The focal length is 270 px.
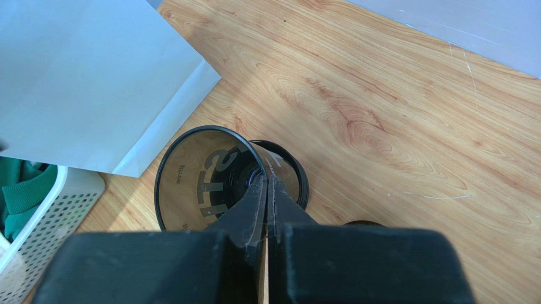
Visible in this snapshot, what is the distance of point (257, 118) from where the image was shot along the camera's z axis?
0.399 m

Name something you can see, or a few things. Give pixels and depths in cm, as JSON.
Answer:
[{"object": "takeout coffee cup", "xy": [190, 183], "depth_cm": 21.2}, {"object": "white paper bag", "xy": [95, 76], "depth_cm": 27.4}]

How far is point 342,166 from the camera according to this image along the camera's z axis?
348 millimetres

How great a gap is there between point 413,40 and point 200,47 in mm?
324

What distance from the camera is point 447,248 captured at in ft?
0.107

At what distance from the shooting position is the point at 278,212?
9.3 cm

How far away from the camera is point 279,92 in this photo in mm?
398

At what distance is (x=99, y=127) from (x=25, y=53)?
11.3 cm

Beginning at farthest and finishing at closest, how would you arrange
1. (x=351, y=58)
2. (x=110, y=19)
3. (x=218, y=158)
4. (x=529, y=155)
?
1. (x=351, y=58)
2. (x=529, y=155)
3. (x=110, y=19)
4. (x=218, y=158)

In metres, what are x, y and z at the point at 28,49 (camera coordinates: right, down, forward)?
(-0.192, -0.082, 0.217)

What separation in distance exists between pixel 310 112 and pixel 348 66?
0.271 feet

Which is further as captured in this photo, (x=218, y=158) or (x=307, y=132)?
(x=307, y=132)

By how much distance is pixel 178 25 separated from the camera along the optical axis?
487 mm

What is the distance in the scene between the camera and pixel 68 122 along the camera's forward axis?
0.937 ft

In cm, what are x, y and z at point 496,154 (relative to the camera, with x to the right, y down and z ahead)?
(25.6, 0.4, 30.1)

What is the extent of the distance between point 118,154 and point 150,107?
0.080 m

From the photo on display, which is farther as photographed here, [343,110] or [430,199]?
[343,110]

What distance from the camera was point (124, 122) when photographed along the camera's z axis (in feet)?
1.129
